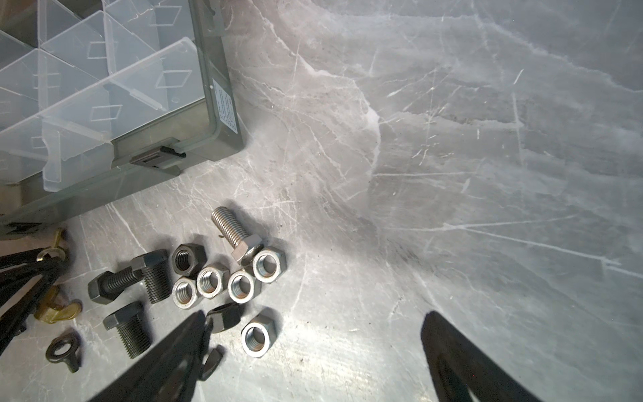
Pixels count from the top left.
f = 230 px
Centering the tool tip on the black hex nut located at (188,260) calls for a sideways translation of 11 centimetres to the left.
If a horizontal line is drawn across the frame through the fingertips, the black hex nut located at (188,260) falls above it.
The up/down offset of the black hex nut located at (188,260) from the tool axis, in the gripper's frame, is 5 centimetres down.
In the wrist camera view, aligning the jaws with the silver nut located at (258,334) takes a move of 4 centimetres to the left and 9 centimetres down.
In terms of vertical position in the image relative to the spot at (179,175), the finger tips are further down.
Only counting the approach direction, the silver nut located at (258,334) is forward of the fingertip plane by 5 centimetres.
